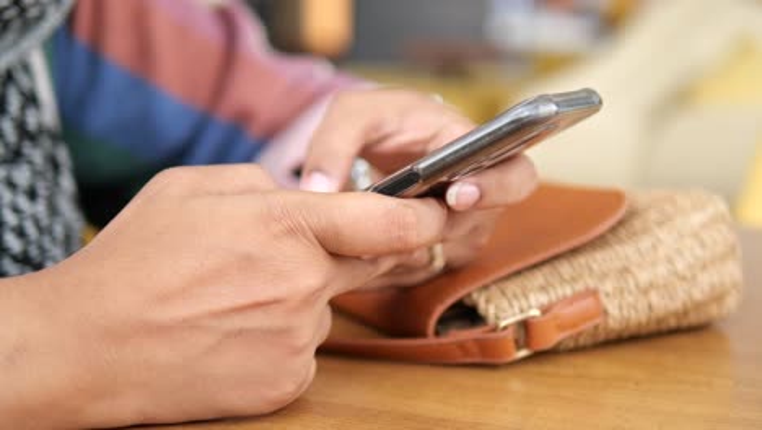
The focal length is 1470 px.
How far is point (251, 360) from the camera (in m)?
0.62
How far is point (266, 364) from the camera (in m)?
0.62
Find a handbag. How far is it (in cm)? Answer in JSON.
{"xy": [562, 279], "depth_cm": 72.4}
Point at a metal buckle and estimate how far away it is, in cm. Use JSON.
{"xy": [520, 329], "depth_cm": 70.5}
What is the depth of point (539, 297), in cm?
71.6
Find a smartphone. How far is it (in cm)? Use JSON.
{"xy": [490, 142], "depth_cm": 63.0}
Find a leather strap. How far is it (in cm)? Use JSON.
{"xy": [484, 337], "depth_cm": 68.9}
